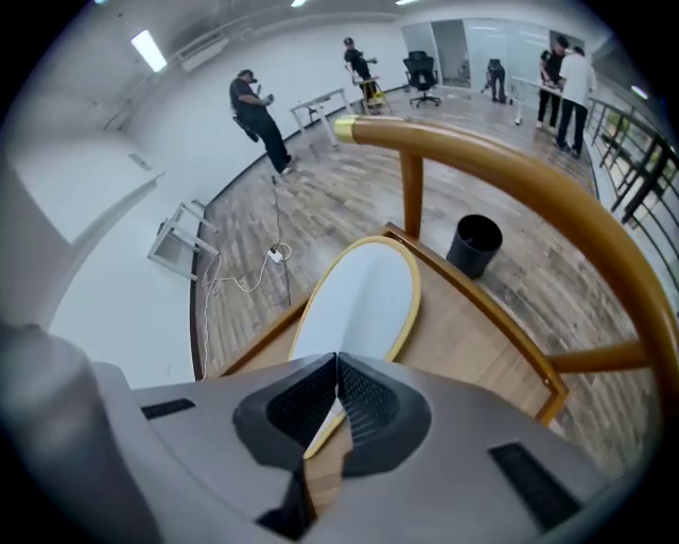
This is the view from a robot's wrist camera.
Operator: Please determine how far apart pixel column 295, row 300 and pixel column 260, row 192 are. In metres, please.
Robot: 2.006 metres
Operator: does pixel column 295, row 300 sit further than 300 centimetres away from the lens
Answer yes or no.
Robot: no
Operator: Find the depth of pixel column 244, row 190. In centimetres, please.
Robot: 253.7 centimetres
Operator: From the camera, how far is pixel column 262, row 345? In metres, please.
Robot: 0.205 metres
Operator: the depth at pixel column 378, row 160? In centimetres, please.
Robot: 147.0 centimetres
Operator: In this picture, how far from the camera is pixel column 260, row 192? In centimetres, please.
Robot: 215.0 centimetres
